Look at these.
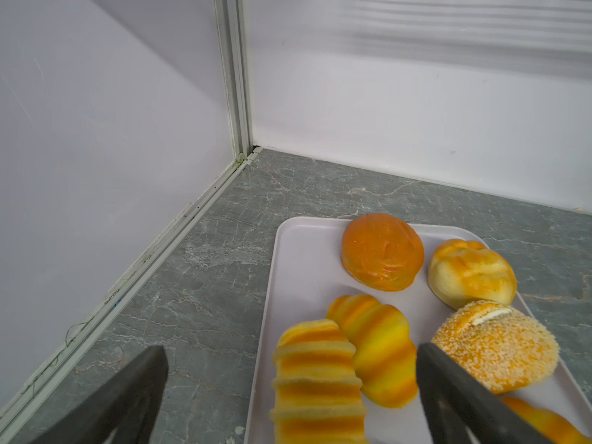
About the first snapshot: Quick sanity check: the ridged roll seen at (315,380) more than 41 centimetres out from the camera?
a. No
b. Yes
a. No

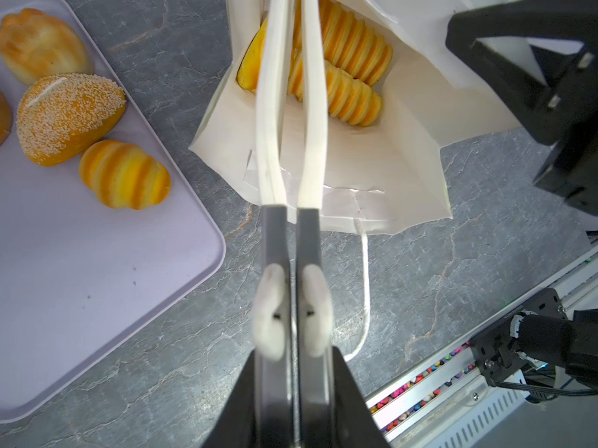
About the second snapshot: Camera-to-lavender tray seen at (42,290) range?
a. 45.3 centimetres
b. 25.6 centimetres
b. 25.6 centimetres

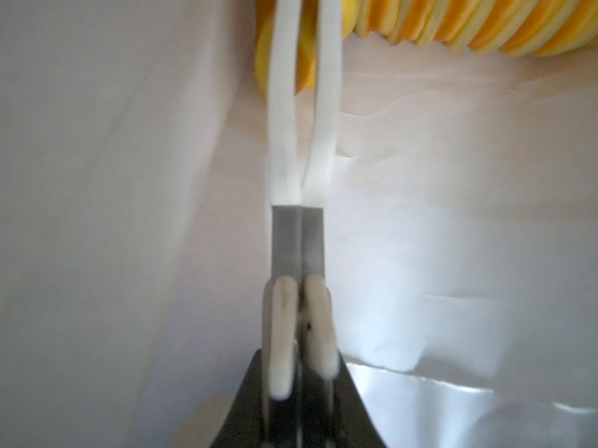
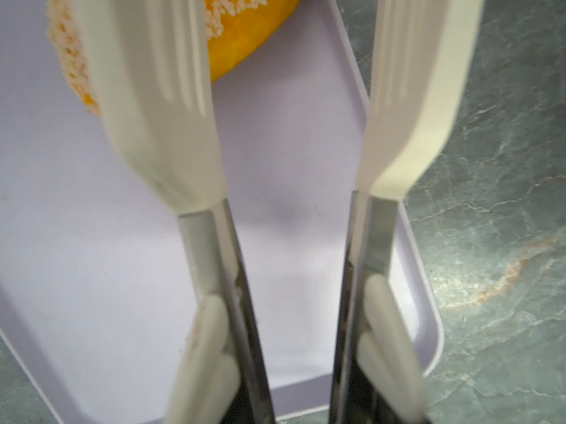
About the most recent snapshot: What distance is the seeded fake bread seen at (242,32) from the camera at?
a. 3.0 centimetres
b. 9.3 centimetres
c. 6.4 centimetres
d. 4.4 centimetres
b. 9.3 centimetres

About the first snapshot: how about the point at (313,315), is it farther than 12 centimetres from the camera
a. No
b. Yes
b. Yes

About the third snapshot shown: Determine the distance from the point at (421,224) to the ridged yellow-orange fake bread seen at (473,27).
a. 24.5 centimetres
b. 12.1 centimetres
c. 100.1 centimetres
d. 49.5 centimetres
b. 12.1 centimetres

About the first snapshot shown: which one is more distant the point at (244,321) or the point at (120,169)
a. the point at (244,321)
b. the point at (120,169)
b. the point at (120,169)

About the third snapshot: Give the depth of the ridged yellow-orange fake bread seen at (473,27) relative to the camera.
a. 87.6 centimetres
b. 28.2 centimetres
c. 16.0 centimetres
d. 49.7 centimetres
c. 16.0 centimetres

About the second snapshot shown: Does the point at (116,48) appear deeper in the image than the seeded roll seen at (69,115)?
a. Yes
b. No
a. Yes

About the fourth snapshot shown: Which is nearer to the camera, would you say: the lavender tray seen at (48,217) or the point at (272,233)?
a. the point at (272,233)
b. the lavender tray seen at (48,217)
a. the point at (272,233)

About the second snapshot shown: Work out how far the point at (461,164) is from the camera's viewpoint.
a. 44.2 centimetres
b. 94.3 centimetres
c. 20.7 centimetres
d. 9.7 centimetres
a. 44.2 centimetres

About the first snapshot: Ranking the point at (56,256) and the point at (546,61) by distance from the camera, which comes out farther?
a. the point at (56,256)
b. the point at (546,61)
b. the point at (546,61)

